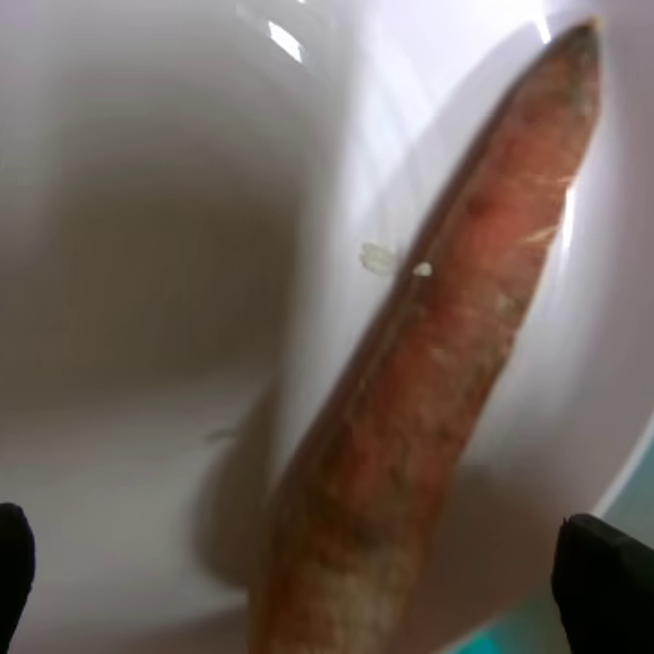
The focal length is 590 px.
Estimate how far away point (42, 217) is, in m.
0.10
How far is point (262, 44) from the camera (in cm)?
9.6
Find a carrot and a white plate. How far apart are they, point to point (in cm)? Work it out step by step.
Carrot: pixel (364, 484), depth ≈ 9.9 cm
White plate: pixel (42, 188), depth ≈ 10.0 cm
Difference in the image plane ≈ 7.4 cm
Depth difference = 10.0 − 9.9 = 0.1 cm
Total distance = √(difference in the image plane² + depth difference²) = √(7.4² + 0.1²) = 7.4 cm
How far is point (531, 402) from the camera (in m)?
0.12
